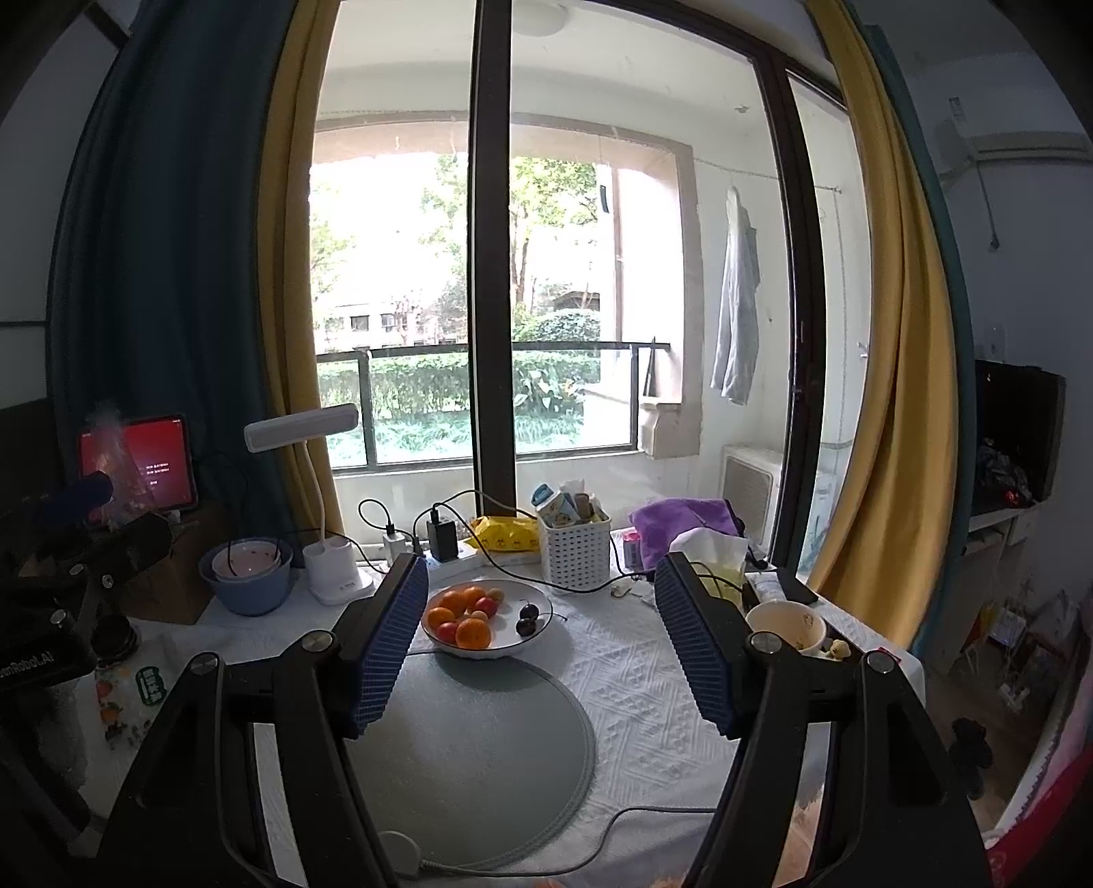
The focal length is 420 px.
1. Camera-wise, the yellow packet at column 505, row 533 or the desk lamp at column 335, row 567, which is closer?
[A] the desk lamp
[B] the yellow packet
A
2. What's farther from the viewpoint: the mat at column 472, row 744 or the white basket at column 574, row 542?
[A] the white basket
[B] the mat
A
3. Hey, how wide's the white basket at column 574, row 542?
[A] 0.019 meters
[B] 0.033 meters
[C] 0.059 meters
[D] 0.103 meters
D
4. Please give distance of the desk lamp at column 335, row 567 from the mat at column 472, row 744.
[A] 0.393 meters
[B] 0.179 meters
A
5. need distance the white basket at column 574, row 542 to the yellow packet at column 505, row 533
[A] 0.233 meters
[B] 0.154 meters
B
